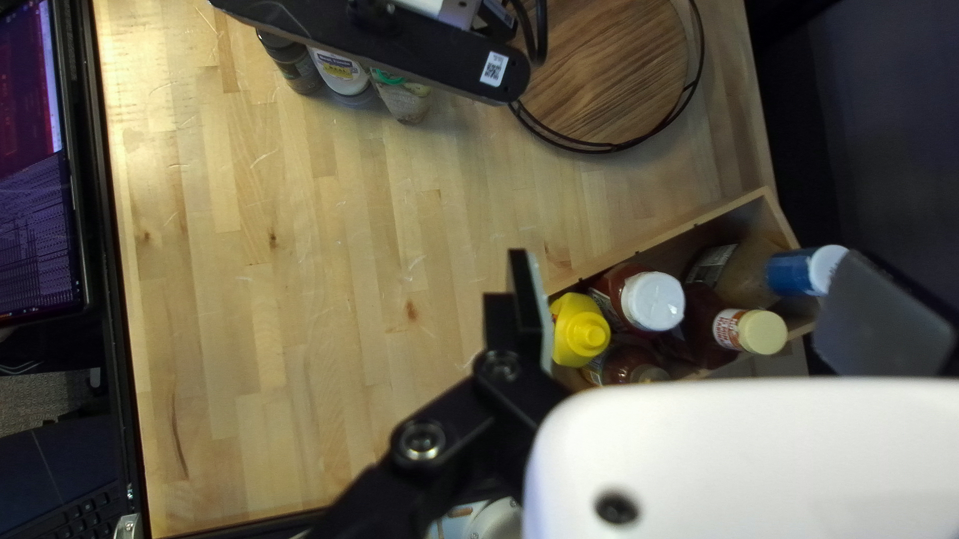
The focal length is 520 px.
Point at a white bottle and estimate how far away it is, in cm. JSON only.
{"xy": [344, 75], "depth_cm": 52.7}
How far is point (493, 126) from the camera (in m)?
0.62
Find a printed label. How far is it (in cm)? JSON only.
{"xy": [727, 319], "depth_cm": 44.5}
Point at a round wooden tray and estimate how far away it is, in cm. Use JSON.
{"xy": [604, 90], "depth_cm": 60.3}
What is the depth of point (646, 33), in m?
0.61
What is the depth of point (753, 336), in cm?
42.2
